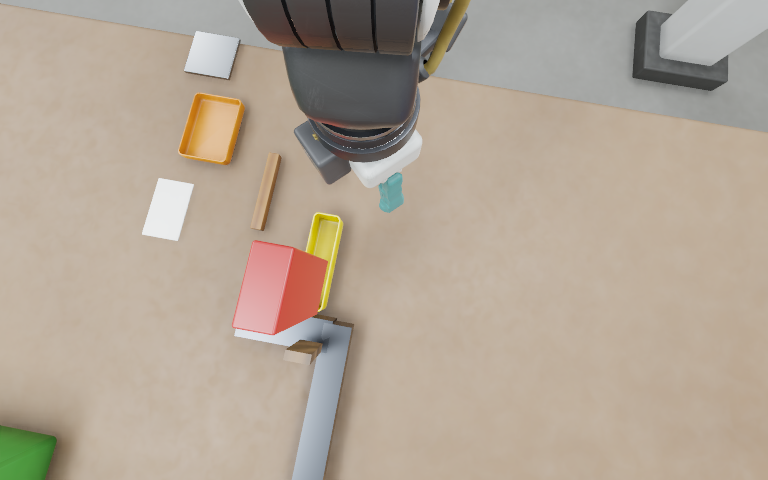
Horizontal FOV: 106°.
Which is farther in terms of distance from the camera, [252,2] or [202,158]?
[202,158]

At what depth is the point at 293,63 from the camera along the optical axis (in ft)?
0.413

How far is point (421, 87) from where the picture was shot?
2.099 feet

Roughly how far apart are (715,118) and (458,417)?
2.082m

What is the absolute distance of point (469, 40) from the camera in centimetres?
157.6

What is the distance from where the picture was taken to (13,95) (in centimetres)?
63.3

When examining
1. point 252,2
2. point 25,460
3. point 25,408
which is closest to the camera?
point 252,2

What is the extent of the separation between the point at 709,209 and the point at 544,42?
140.5 centimetres

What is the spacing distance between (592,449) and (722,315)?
1.203 ft

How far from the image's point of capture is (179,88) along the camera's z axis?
0.637m

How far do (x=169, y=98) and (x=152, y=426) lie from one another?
655 mm

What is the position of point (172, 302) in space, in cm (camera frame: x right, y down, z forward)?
(-41.1, 12.2, 57.2)

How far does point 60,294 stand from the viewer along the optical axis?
1.881 ft

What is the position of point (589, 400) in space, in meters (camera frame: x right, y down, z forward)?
(0.384, 0.300, 0.550)

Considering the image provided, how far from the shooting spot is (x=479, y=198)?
605 millimetres

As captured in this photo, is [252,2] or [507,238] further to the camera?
[507,238]

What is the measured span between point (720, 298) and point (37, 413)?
1317 mm

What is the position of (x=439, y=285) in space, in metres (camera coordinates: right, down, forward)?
(0.109, 0.090, 0.579)

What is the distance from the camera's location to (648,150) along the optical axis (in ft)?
2.038

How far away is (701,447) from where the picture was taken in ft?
1.770

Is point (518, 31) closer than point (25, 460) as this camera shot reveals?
No

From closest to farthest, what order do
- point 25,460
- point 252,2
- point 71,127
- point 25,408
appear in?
1. point 252,2
2. point 25,460
3. point 25,408
4. point 71,127

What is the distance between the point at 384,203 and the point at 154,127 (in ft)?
2.078
